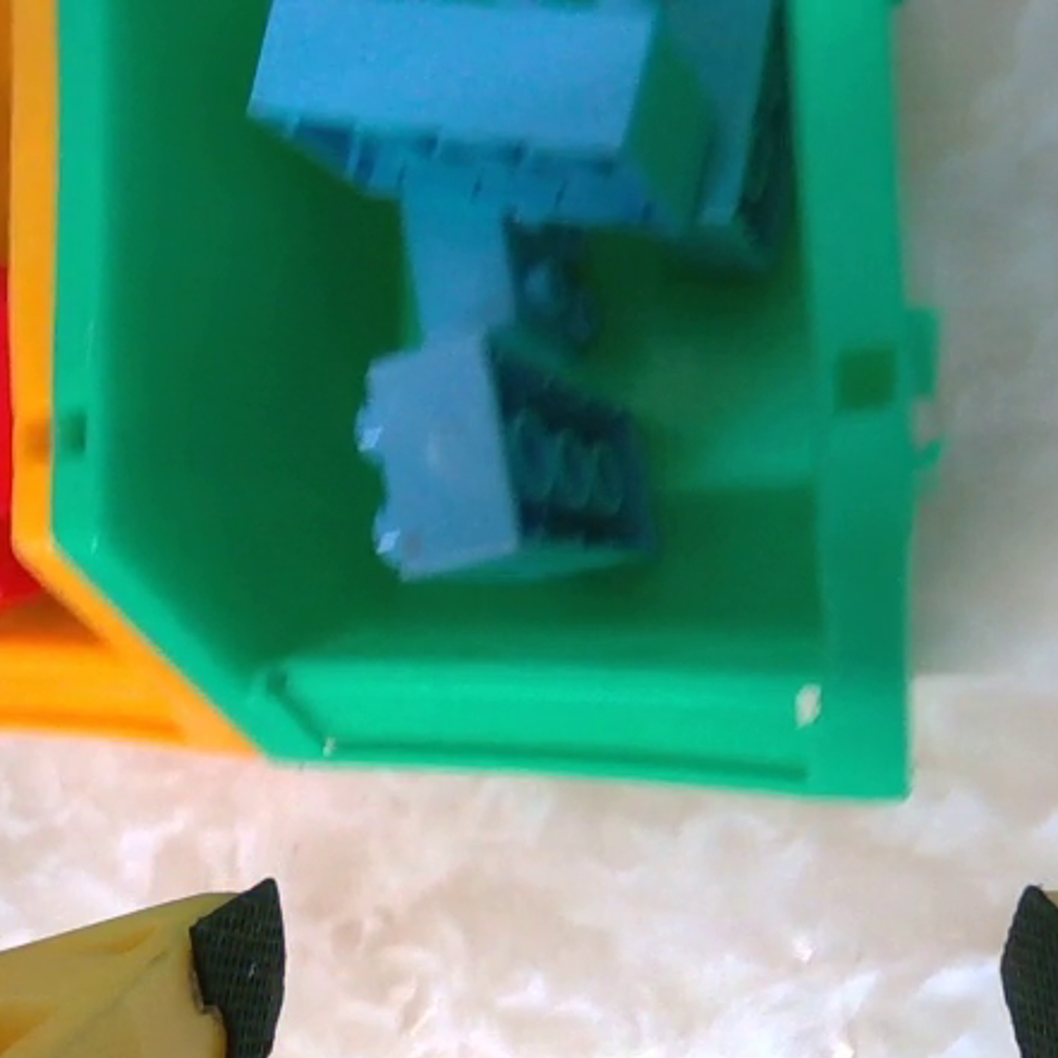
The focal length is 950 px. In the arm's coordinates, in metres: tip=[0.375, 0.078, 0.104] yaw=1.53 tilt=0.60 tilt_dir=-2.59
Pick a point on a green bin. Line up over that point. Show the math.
Green bin: pixel (233, 293)
Where the gripper would land: (811, 786)
Offset right in the picture ~ -0.087 m
Offset up in the picture ~ 0.088 m
Picture right, in the arm's axes = (cos(yaw), sin(yaw)) = (cos(1.53), sin(1.53)) = (0.041, 0.999)
Picture up, in the arm's axes = (-sin(yaw), cos(yaw)) = (-0.999, 0.041)
Move = offset right * picture right + offset up * picture up = -0.087 * (0.041, 0.999) + 0.088 * (-0.999, 0.041) = (-0.091, -0.083) m
Target = tip + move = (0.375, 0.078) + (-0.091, -0.083) = (0.284, -0.005) m
Distance to move = sqrt((-0.091)**2 + (-0.083)**2) = 0.123 m
Lined up before moving (within 0.02 m)? 0.123 >= 0.02, so no
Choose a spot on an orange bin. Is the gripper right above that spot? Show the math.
Orange bin: pixel (37, 669)
Where the gripper would land: (811, 786)
Offset right in the picture ~ -0.148 m
Offset up in the picture ~ 0.022 m
Picture right, in the arm's axes = (cos(yaw), sin(yaw)) = (cos(1.53), sin(1.53)) = (0.041, 0.999)
Picture up, in the arm's axes = (-sin(yaw), cos(yaw)) = (-0.999, 0.041)
Move = offset right * picture right + offset up * picture up = -0.148 * (0.041, 0.999) + 0.022 * (-0.999, 0.041) = (-0.028, -0.147) m
Target = tip + move = (0.375, 0.078) + (-0.028, -0.147) = (0.347, -0.069) m
Distance to move = sqrt((-0.028)**2 + (-0.147)**2) = 0.150 m
Lined up (within 0.02 m)? 0.150 >= 0.02, so no
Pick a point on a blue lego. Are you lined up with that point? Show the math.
Blue lego: pixel (556, 113)
Where the gripper would land: (811, 786)
Offset right in the picture ~ -0.021 m
Offset up in the picture ~ 0.100 m
Picture right, in the arm's axes = (cos(yaw), sin(yaw)) = (cos(1.53), sin(1.53)) = (0.041, 0.999)
Picture up, in the arm's axes = (-sin(yaw), cos(yaw)) = (-0.999, 0.041)
Move = offset right * picture right + offset up * picture up = -0.021 * (0.041, 0.999) + 0.100 * (-0.999, 0.041) = (-0.101, -0.017) m
Target = tip + move = (0.375, 0.078) + (-0.101, -0.017) = (0.274, 0.061) m
Distance to move = sqrt((-0.101)**2 + (-0.017)**2) = 0.102 m
Lined up (within 0.02 m)? 0.102 >= 0.02, so no
